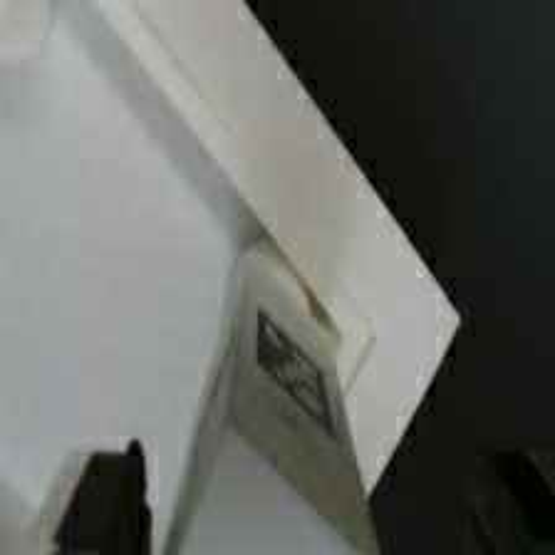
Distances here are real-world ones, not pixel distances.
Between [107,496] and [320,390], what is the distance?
49 millimetres

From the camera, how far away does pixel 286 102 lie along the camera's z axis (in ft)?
0.386

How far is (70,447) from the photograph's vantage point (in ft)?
0.538

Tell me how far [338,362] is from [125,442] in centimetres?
9.3

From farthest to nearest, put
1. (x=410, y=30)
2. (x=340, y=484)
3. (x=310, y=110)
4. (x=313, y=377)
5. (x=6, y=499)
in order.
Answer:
(x=6, y=499)
(x=410, y=30)
(x=310, y=110)
(x=313, y=377)
(x=340, y=484)

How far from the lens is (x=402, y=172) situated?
0.150 meters

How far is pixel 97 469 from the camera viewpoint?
0.075 meters

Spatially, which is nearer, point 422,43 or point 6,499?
point 422,43

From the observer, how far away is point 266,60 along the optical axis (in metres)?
0.116

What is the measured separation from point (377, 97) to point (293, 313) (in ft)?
0.198

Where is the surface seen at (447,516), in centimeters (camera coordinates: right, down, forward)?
(7.3, 6.0, 17.2)

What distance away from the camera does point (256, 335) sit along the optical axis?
0.091 m

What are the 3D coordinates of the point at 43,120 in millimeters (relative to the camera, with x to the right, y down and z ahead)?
(-88, -32, 144)

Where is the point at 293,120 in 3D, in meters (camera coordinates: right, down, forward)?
(0.004, -0.026, 0.118)

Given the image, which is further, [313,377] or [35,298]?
[35,298]

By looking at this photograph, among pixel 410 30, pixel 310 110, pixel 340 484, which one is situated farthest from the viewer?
pixel 410 30

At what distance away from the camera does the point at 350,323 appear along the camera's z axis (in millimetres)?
128

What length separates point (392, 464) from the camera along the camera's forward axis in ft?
0.552

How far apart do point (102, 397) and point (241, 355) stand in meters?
0.106

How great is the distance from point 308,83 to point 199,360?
0.075 m

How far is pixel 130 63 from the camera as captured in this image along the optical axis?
14.2cm

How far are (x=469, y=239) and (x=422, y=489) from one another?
6.4cm

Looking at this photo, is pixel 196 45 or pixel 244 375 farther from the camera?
pixel 196 45
